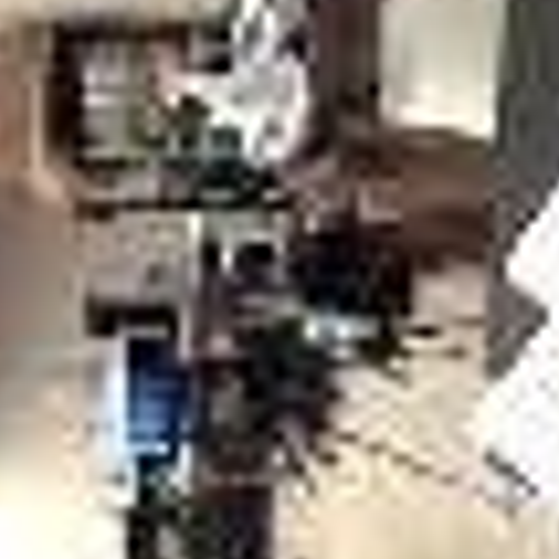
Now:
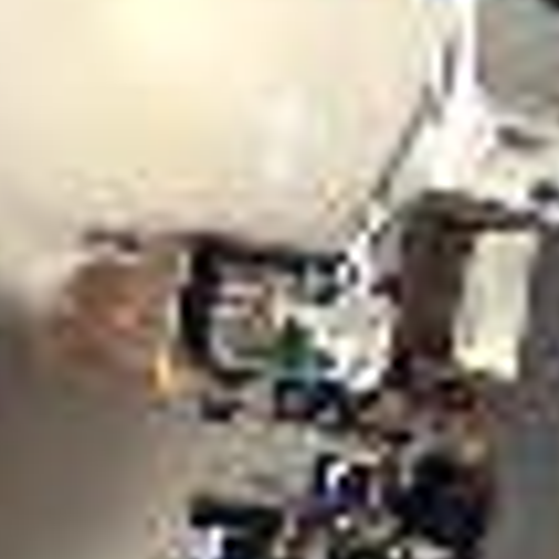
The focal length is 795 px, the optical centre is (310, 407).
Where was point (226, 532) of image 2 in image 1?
[130, 334]
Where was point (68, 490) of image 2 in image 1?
out of view
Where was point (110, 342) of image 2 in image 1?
out of view
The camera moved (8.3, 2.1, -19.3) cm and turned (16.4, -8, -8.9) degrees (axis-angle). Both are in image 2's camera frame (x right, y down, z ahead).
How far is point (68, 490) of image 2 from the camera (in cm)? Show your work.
Match in image 1: out of view, so can't triangulate
Depth by eye ~ 575.7 cm
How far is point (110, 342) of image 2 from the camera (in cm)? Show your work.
Match in image 1: out of view, so can't triangulate
Depth by eye ~ 264.2 cm
